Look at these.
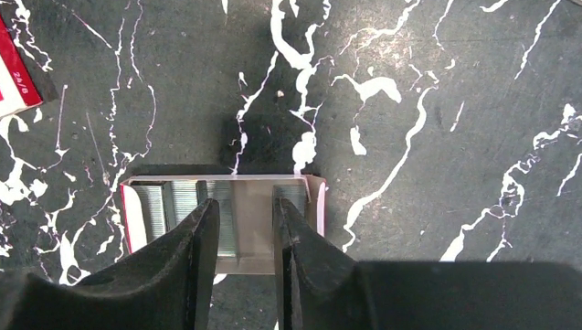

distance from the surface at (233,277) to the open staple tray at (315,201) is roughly 0.051 m
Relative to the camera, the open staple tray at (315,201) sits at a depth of 0.150 m.
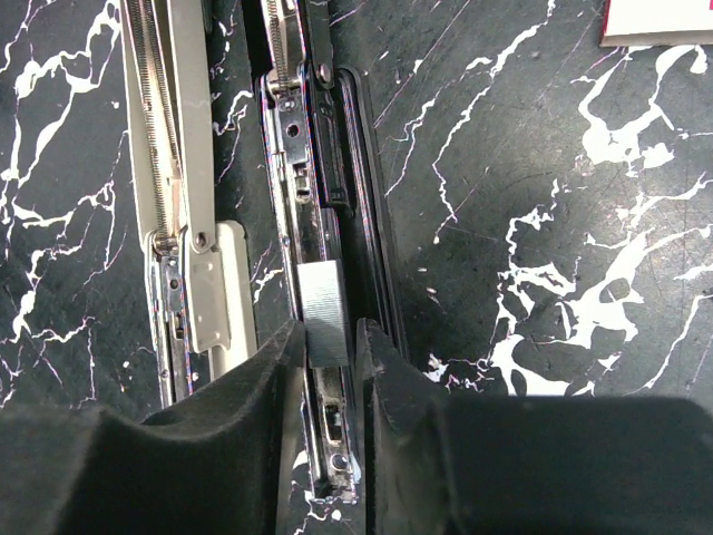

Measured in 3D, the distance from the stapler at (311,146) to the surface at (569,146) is 0.080 m.
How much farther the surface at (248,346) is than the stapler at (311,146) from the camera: 0.049 m.
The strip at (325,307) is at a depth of 0.151 m.
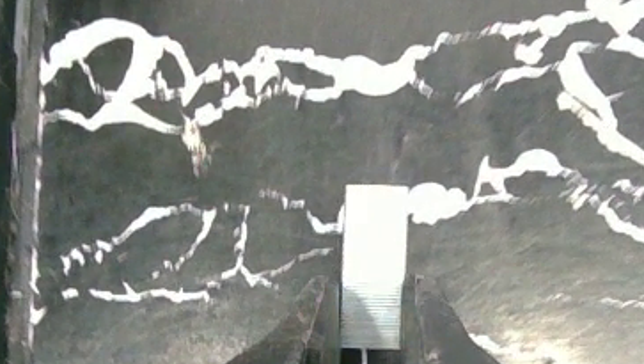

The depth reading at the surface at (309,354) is 0.103 m.
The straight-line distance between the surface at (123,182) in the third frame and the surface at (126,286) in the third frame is 0.024 m.
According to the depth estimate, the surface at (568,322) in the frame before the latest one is 0.155 m from the camera.
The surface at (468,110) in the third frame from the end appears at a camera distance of 0.144 m.
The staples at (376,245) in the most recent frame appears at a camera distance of 0.169 m.
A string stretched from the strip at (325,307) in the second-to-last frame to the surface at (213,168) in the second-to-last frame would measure 0.076 m.
